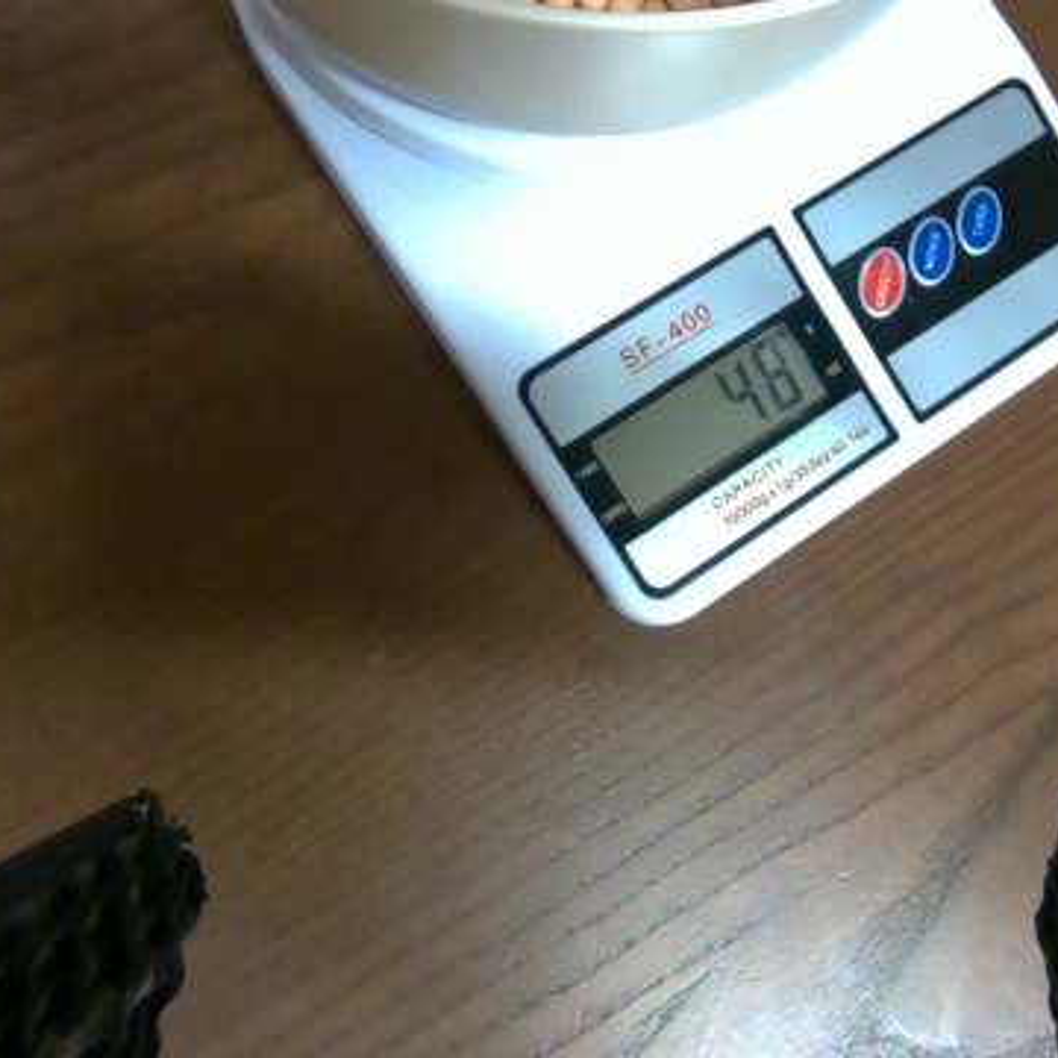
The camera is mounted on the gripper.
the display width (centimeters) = 2.0
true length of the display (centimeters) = 5.1
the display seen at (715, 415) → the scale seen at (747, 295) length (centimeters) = 2.8
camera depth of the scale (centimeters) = 20.8
